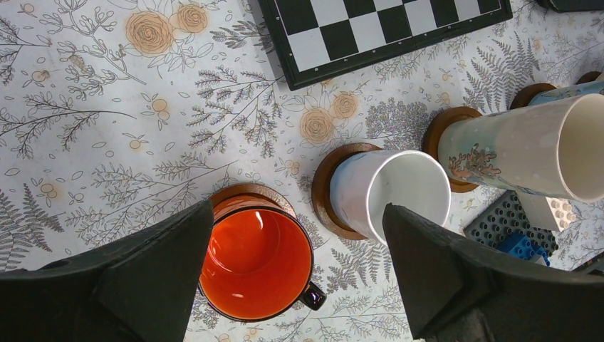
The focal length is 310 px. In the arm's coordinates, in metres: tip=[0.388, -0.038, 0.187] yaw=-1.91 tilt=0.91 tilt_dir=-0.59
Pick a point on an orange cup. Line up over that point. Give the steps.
Orange cup: pixel (254, 278)
Where the gripper would land: (256, 194)
Offset right in the image ~ 0.002 m
Offset up in the image ~ -0.081 m
Image right, in the arm's axes = (cos(yaw), sin(yaw)) = (cos(-1.91), sin(-1.91)) = (-0.333, -0.943)
Image up, in the arm's axes = (-sin(yaw), cos(yaw)) = (0.943, -0.333)
Move = offset right * image right + offset up * image up = 0.002 * (-0.333, -0.943) + (-0.081) * (0.943, -0.333) = (-0.077, 0.025) m
Target = tip + move = (0.388, -0.038) + (-0.077, 0.025) = (0.311, -0.013) m
Distance to move = sqrt((-0.077)**2 + 0.025**2) = 0.081 m
Lined up before the move (within 0.02 m)? 0.081 >= 0.02, so no
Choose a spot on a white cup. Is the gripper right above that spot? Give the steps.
White cup: pixel (389, 187)
Where the gripper would land: (256, 194)
Offset right in the image ~ 0.157 m
Offset up in the image ~ 0.003 m
Image right, in the arm's axes = (cos(yaw), sin(yaw)) = (cos(-1.91), sin(-1.91)) = (-0.333, -0.943)
Image up, in the arm's axes = (-sin(yaw), cos(yaw)) = (0.943, -0.333)
Move = offset right * image right + offset up * image up = 0.157 * (-0.333, -0.943) + 0.003 * (0.943, -0.333) = (-0.049, -0.149) m
Target = tip + move = (0.388, -0.038) + (-0.049, -0.149) = (0.339, -0.187) m
Distance to move = sqrt((-0.049)**2 + (-0.149)**2) = 0.157 m
Lined up (within 0.02 m)? 0.157 >= 0.02, so no
